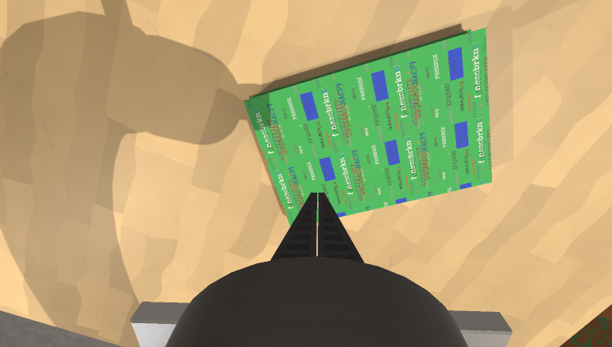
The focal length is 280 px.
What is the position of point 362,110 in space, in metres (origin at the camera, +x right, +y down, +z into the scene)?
(0.043, -0.048, 0.211)

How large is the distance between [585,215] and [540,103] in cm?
13.0

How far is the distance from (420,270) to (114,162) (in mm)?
322

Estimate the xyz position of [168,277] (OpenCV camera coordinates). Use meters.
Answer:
(-0.154, 0.116, 0.315)

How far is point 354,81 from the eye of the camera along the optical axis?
0.203 meters

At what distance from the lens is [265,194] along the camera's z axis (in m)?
0.267

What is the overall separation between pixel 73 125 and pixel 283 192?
0.194 metres

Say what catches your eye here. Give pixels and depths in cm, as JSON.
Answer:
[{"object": "book", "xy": [381, 128], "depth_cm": 21.7}]

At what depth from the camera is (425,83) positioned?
7.95 inches

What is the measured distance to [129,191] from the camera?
10.67 inches

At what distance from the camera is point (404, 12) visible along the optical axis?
0.201 metres

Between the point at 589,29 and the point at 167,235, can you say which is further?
the point at 167,235

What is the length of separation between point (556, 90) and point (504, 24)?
7.2 cm

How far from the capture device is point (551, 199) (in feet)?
0.852

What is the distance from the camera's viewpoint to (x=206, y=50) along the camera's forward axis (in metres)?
0.217

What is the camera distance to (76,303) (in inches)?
13.25

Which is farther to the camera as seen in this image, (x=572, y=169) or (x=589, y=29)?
(x=572, y=169)

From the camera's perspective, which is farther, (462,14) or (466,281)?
(466,281)
